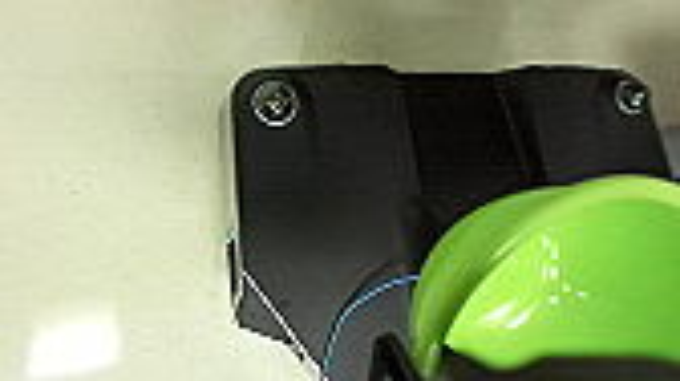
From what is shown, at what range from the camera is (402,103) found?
48.5cm

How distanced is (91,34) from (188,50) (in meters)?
0.18

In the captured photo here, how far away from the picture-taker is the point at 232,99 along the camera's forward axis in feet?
1.45

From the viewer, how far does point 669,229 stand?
0.13 m

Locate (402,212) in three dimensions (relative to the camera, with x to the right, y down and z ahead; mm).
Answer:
(77, 27, 449)

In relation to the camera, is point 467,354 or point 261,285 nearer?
point 467,354

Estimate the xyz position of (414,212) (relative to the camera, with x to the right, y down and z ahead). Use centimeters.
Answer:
(9.2, 2.7, 45.1)

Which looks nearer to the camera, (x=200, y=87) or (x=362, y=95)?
(x=362, y=95)

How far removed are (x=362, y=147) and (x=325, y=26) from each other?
0.45m

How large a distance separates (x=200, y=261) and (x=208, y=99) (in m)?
0.32

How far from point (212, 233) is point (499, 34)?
800mm

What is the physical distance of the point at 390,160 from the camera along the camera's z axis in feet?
1.52

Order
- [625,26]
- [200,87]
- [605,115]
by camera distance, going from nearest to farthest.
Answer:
[605,115], [200,87], [625,26]

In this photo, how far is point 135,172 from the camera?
689 millimetres

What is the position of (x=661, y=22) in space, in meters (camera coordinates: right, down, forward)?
(0.880, -0.461, 1.002)

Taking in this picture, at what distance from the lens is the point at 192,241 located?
0.69 m

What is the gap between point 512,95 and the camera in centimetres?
55.5

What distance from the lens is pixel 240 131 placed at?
0.44 meters

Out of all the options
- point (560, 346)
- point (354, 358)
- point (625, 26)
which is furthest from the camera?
point (625, 26)

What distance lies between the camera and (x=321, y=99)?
1.529 feet

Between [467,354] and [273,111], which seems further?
[273,111]

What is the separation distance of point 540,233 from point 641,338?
0.166 feet

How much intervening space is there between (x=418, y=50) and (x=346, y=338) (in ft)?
2.19
